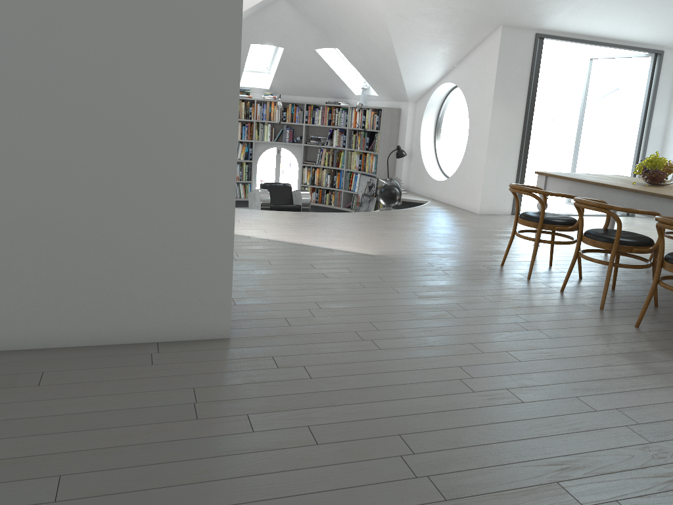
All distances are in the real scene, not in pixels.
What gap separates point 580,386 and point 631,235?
1843 mm

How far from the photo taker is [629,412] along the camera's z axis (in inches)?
101

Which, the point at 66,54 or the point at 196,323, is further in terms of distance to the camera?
the point at 196,323

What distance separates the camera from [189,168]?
2.80 meters

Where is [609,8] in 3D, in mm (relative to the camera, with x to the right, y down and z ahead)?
(3379, -2797, 7208)

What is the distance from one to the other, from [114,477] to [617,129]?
29044 millimetres

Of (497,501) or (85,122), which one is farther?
(85,122)

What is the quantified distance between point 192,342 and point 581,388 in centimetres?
191

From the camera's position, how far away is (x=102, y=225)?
2727 mm

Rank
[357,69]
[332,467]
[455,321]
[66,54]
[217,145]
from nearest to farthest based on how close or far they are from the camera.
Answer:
[332,467] < [66,54] < [217,145] < [455,321] < [357,69]

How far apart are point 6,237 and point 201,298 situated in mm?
918

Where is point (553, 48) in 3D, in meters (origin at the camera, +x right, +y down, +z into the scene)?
(8.16, -6.99, 21.90)

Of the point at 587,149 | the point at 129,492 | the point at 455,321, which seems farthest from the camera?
the point at 587,149

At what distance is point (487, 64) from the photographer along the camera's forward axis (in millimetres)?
7710

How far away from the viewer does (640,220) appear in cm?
844

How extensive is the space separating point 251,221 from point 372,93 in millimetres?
5072

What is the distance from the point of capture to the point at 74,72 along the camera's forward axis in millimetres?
2556

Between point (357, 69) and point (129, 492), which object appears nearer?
point (129, 492)

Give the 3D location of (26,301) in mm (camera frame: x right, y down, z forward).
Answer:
(-1433, 307, 2693)

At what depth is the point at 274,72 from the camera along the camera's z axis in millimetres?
10658

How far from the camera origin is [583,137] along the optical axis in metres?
27.7

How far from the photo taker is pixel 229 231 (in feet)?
9.60

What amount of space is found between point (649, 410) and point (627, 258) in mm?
3577
